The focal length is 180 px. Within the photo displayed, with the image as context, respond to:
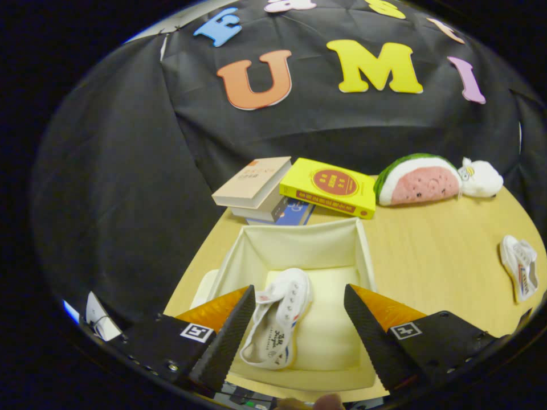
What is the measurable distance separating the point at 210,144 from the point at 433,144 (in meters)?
1.032

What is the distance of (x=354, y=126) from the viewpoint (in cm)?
60.5

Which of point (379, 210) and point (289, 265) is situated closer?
point (289, 265)

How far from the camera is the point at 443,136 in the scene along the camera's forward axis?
0.473 m

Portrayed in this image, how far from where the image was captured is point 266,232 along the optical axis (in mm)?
308

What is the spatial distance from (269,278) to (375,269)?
0.225m

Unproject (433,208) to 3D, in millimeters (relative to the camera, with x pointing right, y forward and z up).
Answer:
(471, 391, -8)

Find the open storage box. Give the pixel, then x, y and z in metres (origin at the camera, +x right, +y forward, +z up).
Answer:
(365, 250), at (0.123, 0.220, -0.072)

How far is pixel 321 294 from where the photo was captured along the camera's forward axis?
302mm

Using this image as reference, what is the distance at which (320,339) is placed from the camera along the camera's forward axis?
0.727 feet

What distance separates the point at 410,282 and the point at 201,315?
36.2cm

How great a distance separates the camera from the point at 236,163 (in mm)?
845

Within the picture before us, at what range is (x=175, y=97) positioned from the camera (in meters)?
0.653

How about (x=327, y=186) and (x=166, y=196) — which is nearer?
(x=327, y=186)

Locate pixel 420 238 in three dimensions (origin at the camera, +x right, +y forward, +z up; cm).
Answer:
(34.8, 33.1, -9.5)

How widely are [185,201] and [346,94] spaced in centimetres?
89.1

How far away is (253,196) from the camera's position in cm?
48.3

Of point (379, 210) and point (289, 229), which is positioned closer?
point (289, 229)
